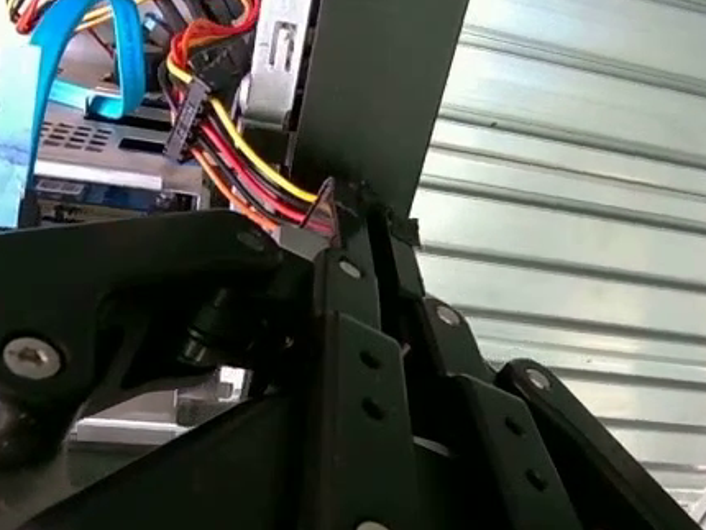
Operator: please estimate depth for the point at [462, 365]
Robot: roughly 4.5 inches
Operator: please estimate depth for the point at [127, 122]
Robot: roughly 9.5 inches
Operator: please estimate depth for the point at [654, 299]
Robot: roughly 17.5 inches
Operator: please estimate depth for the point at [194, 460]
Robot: roughly 2.9 inches
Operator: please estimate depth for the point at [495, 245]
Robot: roughly 15.9 inches
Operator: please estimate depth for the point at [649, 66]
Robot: roughly 14.4 inches
